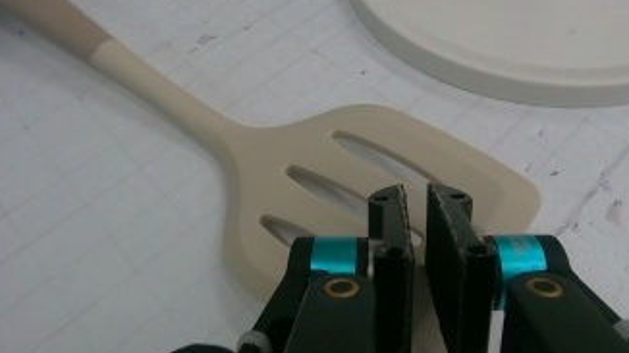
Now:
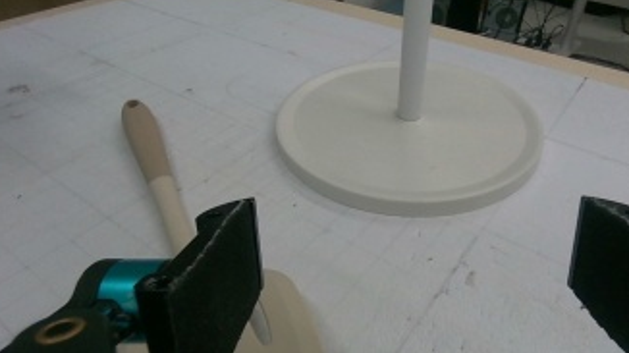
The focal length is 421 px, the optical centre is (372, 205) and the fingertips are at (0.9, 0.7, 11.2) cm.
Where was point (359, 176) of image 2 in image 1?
[460, 36]
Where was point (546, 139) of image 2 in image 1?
out of view
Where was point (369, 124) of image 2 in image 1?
out of view
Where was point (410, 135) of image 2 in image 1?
out of view
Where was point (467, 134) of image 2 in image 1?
out of view
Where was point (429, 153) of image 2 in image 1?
[569, 8]
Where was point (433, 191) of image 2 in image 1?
[571, 70]
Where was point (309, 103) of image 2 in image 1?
out of view
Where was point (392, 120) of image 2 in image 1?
out of view
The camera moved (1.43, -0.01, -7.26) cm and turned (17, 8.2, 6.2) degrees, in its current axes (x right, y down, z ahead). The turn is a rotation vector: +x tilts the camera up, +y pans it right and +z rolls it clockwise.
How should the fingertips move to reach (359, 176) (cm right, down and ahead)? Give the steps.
Same point in image 1: (460, 36)
Lens distortion: small
With the camera's turn undone = (460, 36) rotated by (-17, -8.2, -6.2) degrees = (384, 166)
Disparity in x = 384 - 359 = 25 px
Pixels from centre = 384 - 372 = 12 px
Depth = (focal length · move right - pixels from centre · move ahead) / disparity = (421 · 1.43 - 12 · (-7.26)) / 25 = (602.03 - (-87.12)) / 25 = 689.15 / 25 = 27.6 cm
Right of the camera = (x - centre x) · depth / focal length = (359 - 372) · 27.6 / 421 = -0.9 cm
Down from the camera = (y - centre y) · depth / focal length = (176 - 205) · 27.6 / 421 = -1.9 cm
From the fingertips = (right, down, depth) - fingertips = (-0.9, -1.9, 27.6) - (0.9, 0.7, 11.2) = (-1.8, -2.6, 16.4) cm
Between the fingers? no
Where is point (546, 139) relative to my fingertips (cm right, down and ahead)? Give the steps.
Same point in image 1: out of view, so can't triangulate
Estimated depth ≈ 33.2 cm
Right of the camera ≈ 13.9 cm
Down from the camera ≈ -5.2 cm
From the fingertips = (right, down, depth) - fingertips = (13.9, -5.2, 33.2) - (0.9, 0.7, 11.2) = (13.0, -5.9, 22.0) cm
Between the fingers? no
